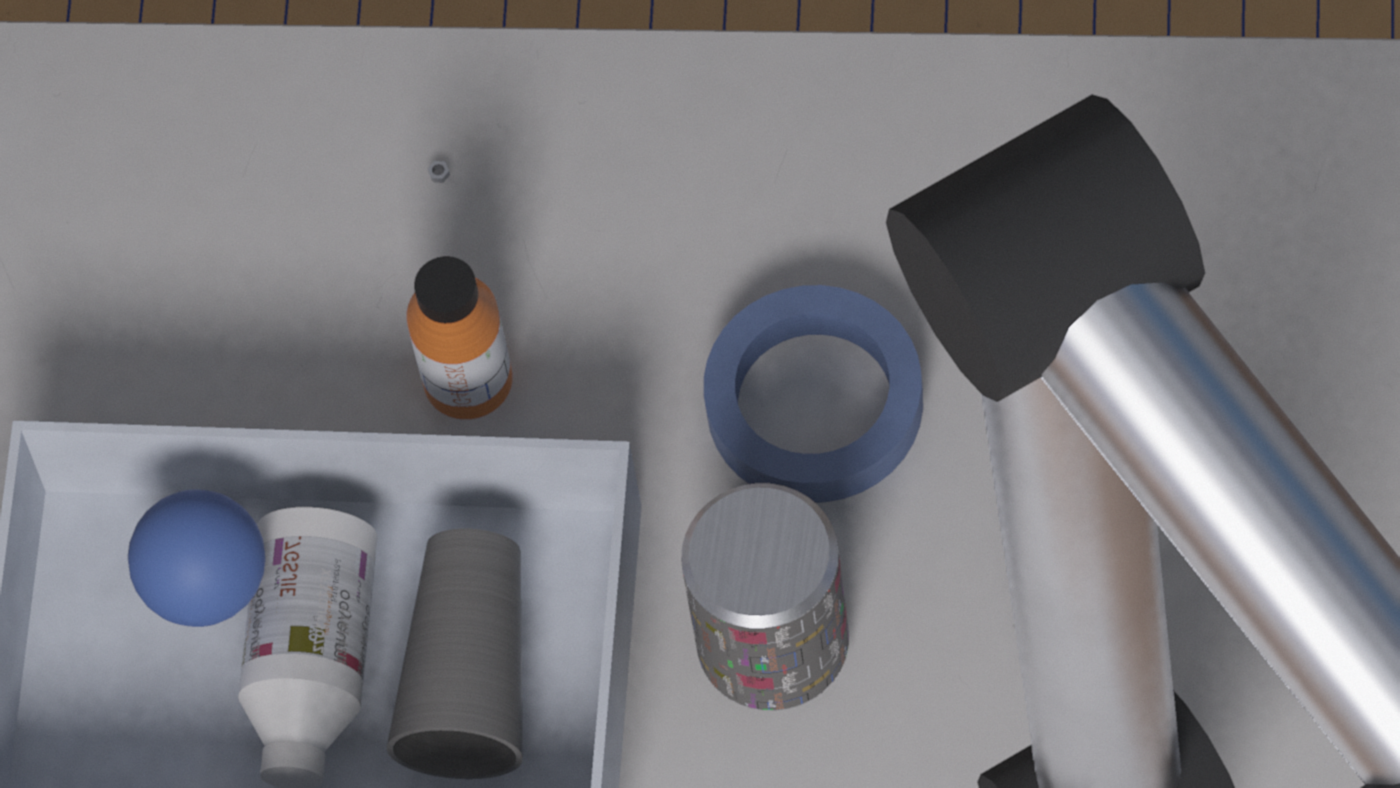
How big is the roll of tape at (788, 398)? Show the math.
Physical span: about 10.7 cm
Endpoints: (706, 412), (921, 376)
Span in the image = sqrt((921 - 706)^2 + (412 - 376)^2) = 218 px
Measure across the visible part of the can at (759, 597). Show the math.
Physical span: about 7.3 cm
Endpoints: (689, 607), (842, 586)
Span in the image = sqrt((842 - 689)^2 + (607 - 586)^2) = 154 px
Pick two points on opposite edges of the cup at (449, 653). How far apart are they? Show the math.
Physical span: about 5.5 cm
Endpoints: (405, 653), (521, 653)
Span in the image = 521 - 405 = 116 px
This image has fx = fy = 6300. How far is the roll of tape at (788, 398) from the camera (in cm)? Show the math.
Depth = focal length * physical span / span in the image = 6300 * 10.7 / 218 = 309.2 cm
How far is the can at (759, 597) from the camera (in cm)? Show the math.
Depth = focal length * physical span / span in the image = 6300 * 7.3 / 154 = 298.6 cm
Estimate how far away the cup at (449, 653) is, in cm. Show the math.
Depth = focal length * physical span / span in the image = 6300 * 5.5 / 116 = 298.7 cm
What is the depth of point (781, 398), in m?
3.108
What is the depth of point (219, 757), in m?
3.044
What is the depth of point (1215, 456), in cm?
236.0
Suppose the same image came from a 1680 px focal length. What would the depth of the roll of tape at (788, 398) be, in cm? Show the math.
Depth = focal length * physical span / span in the image = 1680 * 10.7 / 218 = 82.5 cm
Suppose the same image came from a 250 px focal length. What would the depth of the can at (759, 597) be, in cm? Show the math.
Depth = focal length * physical span / span in the image = 250 * 7.3 / 154 = 11.9 cm
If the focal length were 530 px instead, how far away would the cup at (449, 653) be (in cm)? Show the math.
Depth = focal length * physical span / span in the image = 530 * 5.5 / 116 = 25.1 cm
